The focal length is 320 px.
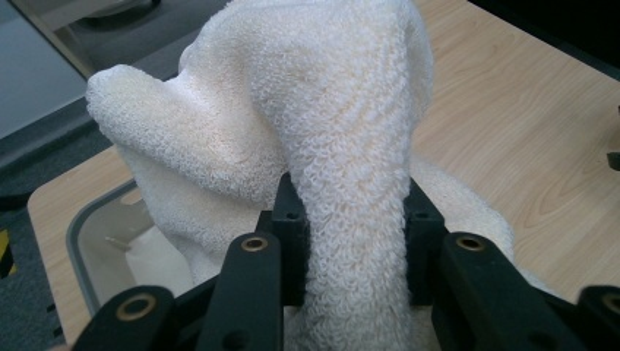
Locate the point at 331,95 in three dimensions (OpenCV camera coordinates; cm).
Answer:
(0.6, -2.1, 8.4)

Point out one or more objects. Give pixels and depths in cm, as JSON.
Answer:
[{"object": "bin", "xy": [79, 242], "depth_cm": 33.5}, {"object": "towel", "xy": [322, 125], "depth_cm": 8.4}]

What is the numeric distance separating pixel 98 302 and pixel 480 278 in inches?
13.86

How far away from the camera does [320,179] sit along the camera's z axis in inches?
3.24

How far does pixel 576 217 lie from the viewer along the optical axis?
1.234 ft

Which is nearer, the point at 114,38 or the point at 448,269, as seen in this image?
the point at 448,269

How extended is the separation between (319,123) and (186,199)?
7.8 cm

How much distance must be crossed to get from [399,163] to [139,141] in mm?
86

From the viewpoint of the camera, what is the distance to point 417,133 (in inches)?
17.87

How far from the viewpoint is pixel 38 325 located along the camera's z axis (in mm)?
980

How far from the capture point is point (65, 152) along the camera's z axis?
1297mm

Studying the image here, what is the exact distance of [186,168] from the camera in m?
0.114

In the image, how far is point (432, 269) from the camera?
0.079 m

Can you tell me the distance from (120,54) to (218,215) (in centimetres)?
179.1

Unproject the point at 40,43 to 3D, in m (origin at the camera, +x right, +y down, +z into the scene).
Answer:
(-0.965, -0.474, 1.130)

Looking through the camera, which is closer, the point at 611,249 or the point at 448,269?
the point at 448,269

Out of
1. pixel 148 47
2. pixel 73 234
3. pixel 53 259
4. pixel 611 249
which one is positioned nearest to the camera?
pixel 73 234

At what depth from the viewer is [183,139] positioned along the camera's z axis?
4.33 inches
